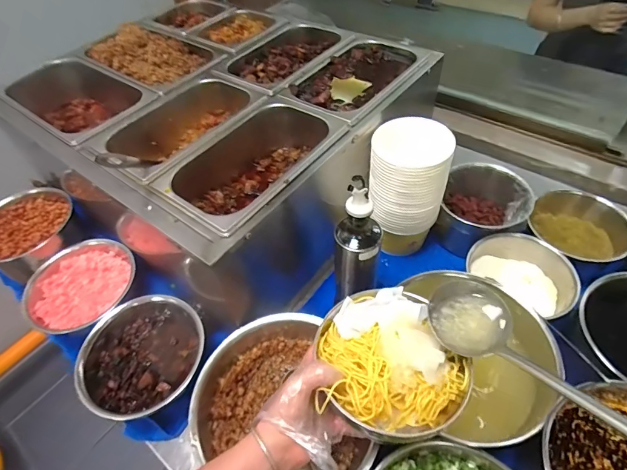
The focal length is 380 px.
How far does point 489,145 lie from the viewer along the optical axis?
908mm

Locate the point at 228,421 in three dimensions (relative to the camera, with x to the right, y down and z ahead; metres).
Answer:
(-0.112, 0.247, 0.505)

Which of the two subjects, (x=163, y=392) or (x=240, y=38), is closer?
(x=163, y=392)

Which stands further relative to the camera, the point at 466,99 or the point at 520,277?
the point at 466,99

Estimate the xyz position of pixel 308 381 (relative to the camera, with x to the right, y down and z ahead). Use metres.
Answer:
(-0.005, 0.138, 0.363)

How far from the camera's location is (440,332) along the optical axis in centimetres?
38.7

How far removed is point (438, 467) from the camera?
1.454ft

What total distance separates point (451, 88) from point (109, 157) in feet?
3.097

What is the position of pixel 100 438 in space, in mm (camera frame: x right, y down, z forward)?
(-673, 641, 1192)

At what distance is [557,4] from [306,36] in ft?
3.046

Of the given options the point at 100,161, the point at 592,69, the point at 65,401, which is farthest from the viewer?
the point at 65,401

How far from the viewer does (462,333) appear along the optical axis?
0.386 metres

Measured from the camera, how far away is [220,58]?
0.763 m

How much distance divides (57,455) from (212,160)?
1.171m

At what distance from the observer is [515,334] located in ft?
1.739

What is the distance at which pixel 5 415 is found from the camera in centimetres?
121.7

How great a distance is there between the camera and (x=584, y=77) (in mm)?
997

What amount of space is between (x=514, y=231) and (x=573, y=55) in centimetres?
75.2

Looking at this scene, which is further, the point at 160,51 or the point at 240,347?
the point at 160,51

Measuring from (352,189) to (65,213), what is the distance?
1.926ft

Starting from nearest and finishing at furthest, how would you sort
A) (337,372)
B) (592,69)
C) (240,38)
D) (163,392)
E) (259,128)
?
(337,372) < (163,392) < (259,128) < (240,38) < (592,69)

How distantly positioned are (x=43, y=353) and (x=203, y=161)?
46.17 inches

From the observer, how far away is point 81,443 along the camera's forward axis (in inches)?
46.38
